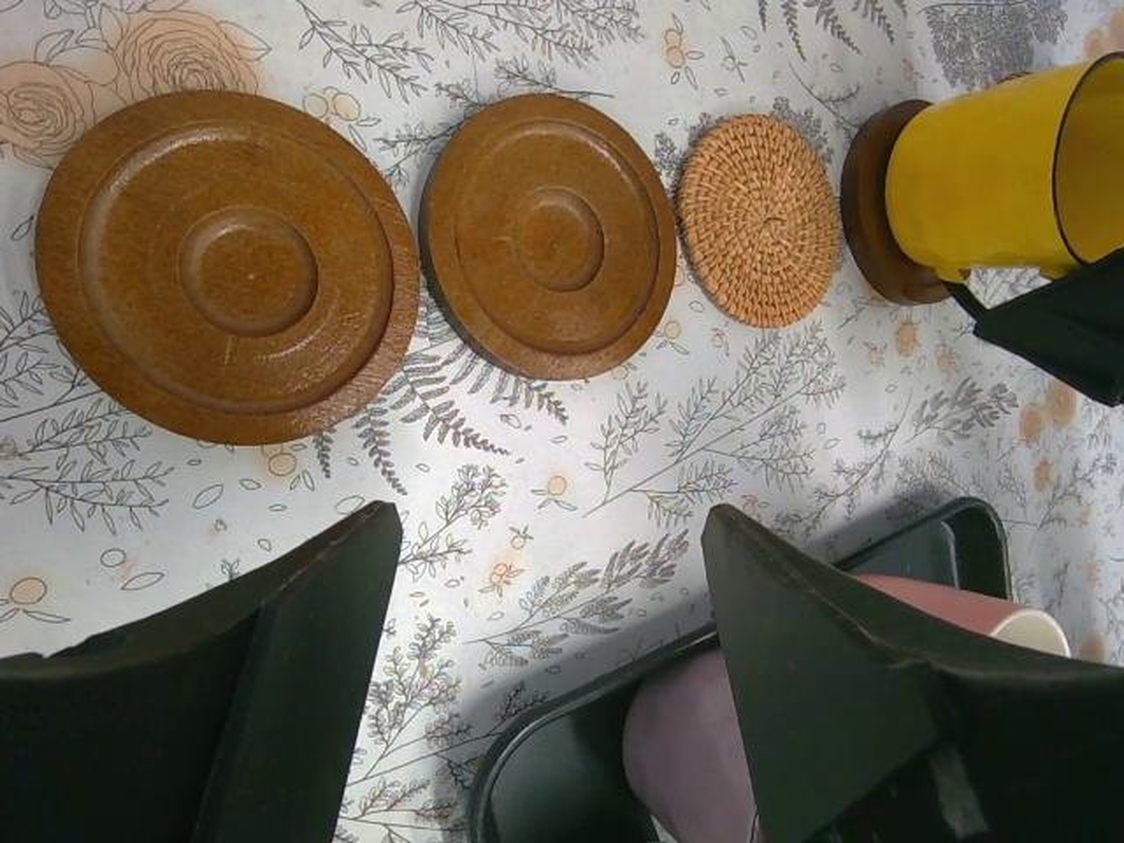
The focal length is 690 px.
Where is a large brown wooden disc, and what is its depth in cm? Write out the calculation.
Pixel: (229, 255)
Edge pixels: (226, 93), (226, 441)
Apparent size = 441 - 93 = 348 px
Physical size ≈ 10.6 cm
Depth = focal length × physical size / apparent size = 690 × 10.6 / 348 = 21.0 cm
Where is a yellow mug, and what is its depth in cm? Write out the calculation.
Pixel: (1005, 176)
Edge pixels: (1003, 83), (1009, 266)
Apparent size = √((1009 - 1003)² + (266 - 83)²) = 183 px
Physical size ≈ 8.1 cm
Depth = focal length × physical size / apparent size = 690 × 8.1 / 183 = 30.5 cm
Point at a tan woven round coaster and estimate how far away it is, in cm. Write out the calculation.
Pixel: (759, 211)
Edge pixels: (739, 116), (781, 323)
Apparent size = √((781 - 739)² + (323 - 116)²) = 211 px
Physical size ≈ 9.7 cm
Depth = focal length × physical size / apparent size = 690 × 9.7 / 211 = 31.7 cm
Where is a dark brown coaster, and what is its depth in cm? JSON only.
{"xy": [903, 281], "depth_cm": 36.3}
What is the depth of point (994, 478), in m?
0.433
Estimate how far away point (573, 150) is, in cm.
26.6
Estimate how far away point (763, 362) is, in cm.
33.2
